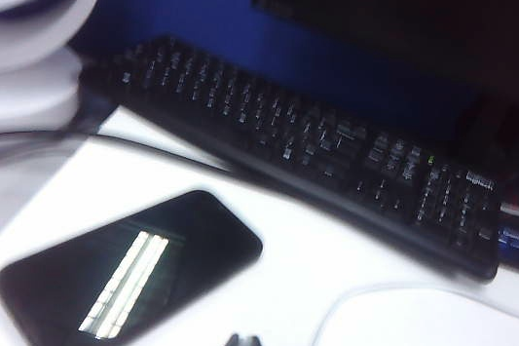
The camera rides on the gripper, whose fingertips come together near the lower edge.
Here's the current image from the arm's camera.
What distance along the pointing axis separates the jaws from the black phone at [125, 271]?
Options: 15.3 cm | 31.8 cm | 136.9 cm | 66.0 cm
15.3 cm
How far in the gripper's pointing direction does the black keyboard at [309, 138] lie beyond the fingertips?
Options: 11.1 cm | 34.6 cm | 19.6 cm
34.6 cm
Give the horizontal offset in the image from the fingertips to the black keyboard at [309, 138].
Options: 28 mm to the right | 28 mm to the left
28 mm to the right
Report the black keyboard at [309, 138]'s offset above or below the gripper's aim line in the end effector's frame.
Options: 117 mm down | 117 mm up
117 mm down
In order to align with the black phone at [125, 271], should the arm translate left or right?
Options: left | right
left
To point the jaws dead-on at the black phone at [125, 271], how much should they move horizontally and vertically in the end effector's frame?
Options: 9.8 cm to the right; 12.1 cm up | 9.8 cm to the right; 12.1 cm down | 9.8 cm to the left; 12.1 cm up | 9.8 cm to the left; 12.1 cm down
9.8 cm to the left; 12.1 cm down
